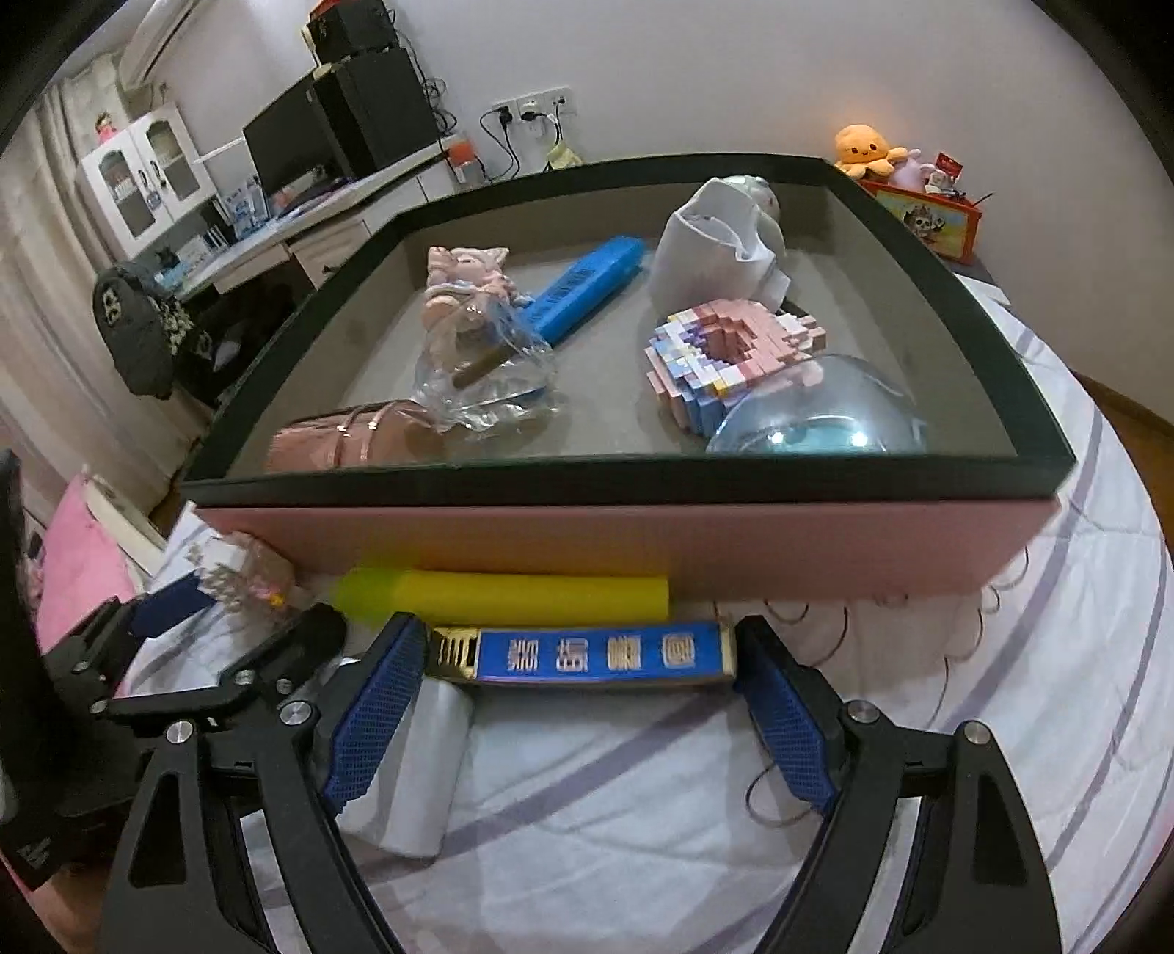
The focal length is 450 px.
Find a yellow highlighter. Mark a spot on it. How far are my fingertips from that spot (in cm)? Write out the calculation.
Where the fingertips would meet: pixel (581, 628), depth ≈ 12.9 cm
Yellow highlighter: pixel (368, 594), depth ≈ 12.3 cm
Ahead = object depth - fingertip depth = 12.3 - 12.9 = -0.6 cm
Right of the fingertips ≈ -6.4 cm
Down from the fingertips ≈ -0.9 cm
Distance = sqrt(ahead^2 + right^2 + down^2) = sqrt((-0.6)^2 + (-6.4)^2 + (-0.9)^2) = 6.5 cm
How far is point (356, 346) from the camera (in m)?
0.22
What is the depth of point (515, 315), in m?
0.16
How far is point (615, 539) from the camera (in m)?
0.10
